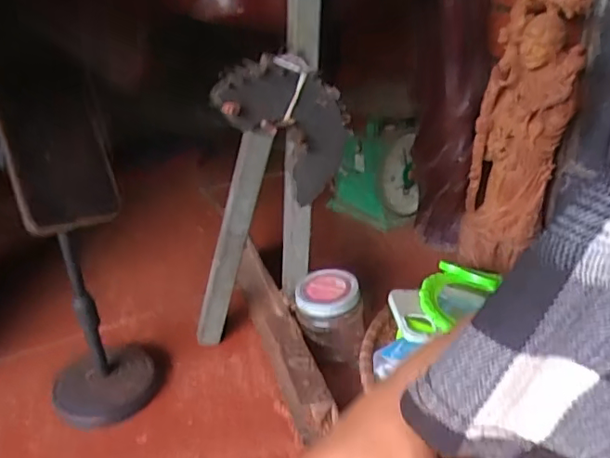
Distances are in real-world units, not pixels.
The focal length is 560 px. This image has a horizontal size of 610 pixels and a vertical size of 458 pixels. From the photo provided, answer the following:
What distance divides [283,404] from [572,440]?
0.433 m

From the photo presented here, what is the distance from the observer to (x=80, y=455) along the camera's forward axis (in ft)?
1.754

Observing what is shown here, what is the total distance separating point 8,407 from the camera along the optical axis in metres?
0.586

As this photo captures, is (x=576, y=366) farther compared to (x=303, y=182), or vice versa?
(x=303, y=182)

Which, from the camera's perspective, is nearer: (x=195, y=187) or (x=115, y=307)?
(x=115, y=307)

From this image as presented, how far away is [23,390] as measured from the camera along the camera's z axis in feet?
1.987

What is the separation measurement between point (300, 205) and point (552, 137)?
0.309 metres

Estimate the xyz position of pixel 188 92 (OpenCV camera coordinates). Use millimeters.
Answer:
(-178, -209, 858)

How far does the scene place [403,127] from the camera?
857mm

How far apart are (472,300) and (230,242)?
0.286m

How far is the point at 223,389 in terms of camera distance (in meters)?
0.605

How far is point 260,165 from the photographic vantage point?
0.553 metres

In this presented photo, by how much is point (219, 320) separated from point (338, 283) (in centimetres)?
14.6

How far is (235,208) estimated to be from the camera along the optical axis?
0.595 meters

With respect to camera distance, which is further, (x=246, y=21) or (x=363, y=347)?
(x=363, y=347)

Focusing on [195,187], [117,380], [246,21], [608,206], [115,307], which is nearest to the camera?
[608,206]

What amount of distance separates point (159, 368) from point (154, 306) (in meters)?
0.139

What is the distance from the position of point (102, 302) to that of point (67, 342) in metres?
0.086

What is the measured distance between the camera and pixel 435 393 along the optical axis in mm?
178

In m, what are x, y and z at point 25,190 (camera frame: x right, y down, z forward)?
(-0.233, -0.032, 0.468)

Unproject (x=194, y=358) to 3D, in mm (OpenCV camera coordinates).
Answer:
(-130, 151, 657)

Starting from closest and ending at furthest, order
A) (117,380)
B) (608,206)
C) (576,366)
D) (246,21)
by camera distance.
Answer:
(608,206), (576,366), (246,21), (117,380)

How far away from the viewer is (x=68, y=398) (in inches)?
22.93
